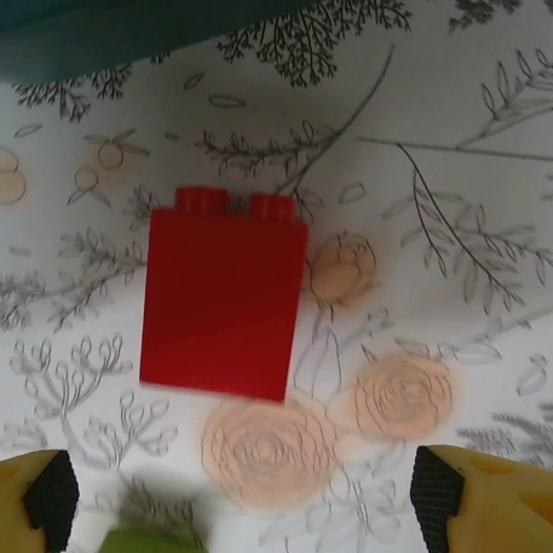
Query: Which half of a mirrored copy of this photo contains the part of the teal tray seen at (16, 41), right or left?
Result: right
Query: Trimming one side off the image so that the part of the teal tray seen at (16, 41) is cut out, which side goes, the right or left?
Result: left
